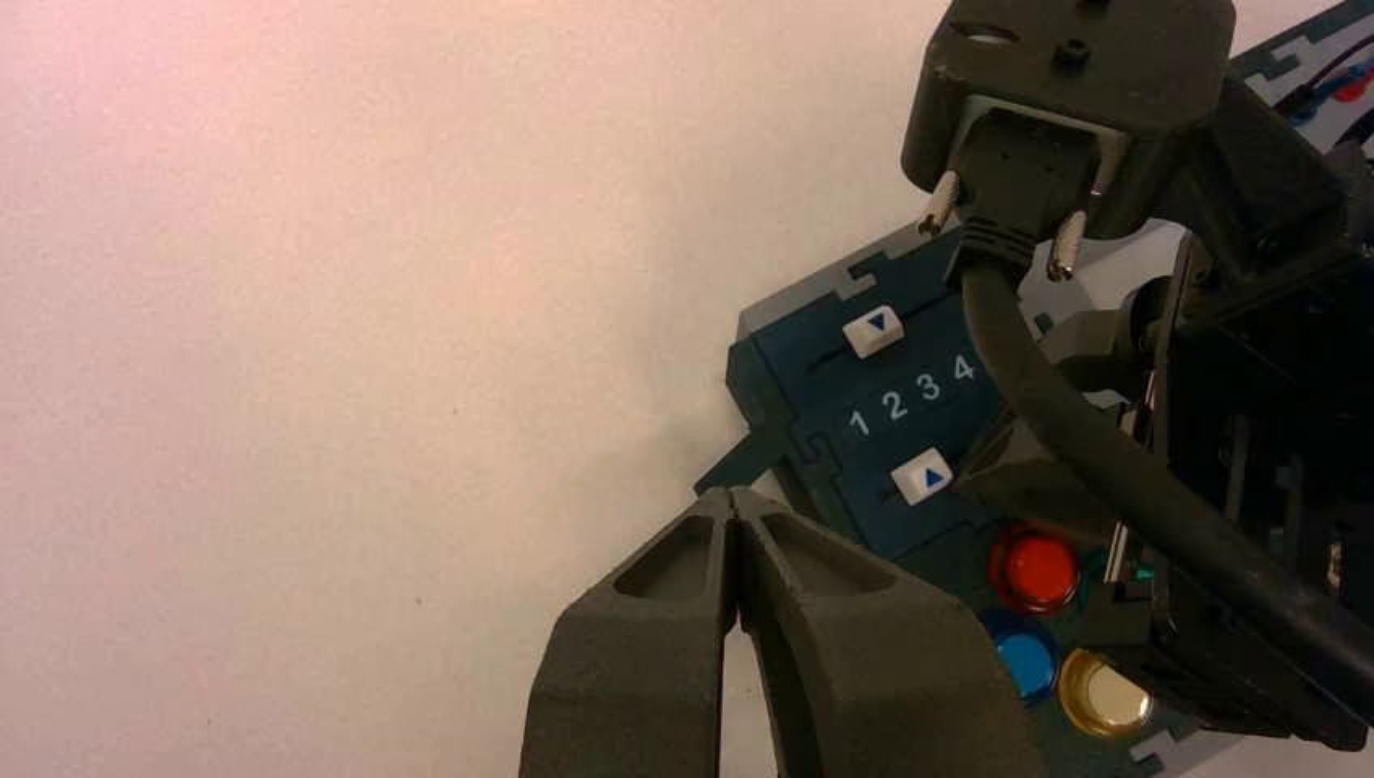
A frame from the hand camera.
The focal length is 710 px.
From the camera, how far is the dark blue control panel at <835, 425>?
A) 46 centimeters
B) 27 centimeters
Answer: B) 27 centimeters
